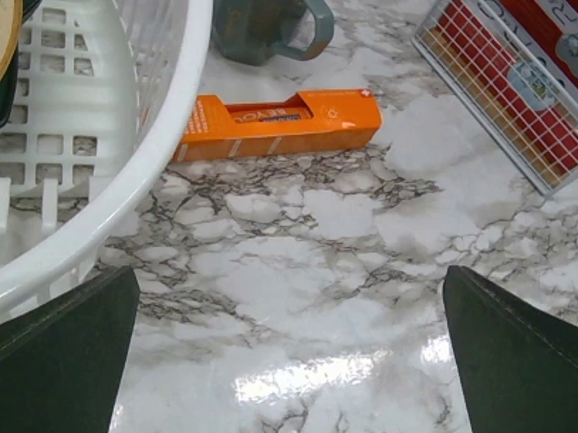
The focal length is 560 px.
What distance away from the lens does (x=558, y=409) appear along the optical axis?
8.0 cm

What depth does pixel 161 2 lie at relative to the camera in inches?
12.11

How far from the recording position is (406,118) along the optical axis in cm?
48.6

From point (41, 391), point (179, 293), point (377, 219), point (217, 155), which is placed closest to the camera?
point (41, 391)

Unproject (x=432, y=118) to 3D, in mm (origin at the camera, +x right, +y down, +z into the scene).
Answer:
(129, -88, 495)

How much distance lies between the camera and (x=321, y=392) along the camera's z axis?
357mm

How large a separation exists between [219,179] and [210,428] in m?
0.167

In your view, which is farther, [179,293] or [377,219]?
[377,219]

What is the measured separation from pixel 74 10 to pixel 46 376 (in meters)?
0.384

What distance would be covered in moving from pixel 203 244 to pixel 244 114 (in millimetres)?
104

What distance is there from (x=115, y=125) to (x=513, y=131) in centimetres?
34.4

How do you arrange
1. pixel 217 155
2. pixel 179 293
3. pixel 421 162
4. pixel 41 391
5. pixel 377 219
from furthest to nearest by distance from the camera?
pixel 421 162
pixel 377 219
pixel 217 155
pixel 179 293
pixel 41 391

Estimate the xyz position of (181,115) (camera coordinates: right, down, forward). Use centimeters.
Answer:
(-4.3, -4.0, 22.2)

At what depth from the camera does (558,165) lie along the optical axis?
1.569 ft

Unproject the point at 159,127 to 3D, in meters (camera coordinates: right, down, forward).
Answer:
(-0.050, -0.035, 0.216)

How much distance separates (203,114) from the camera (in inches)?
14.97

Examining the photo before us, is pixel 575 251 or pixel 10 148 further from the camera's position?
pixel 575 251

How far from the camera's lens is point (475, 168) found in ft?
1.592

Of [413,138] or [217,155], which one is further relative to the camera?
[413,138]

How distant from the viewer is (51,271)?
183 millimetres

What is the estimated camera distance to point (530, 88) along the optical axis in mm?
477

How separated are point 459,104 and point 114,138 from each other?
0.314 metres

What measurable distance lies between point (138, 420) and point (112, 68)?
0.790 ft
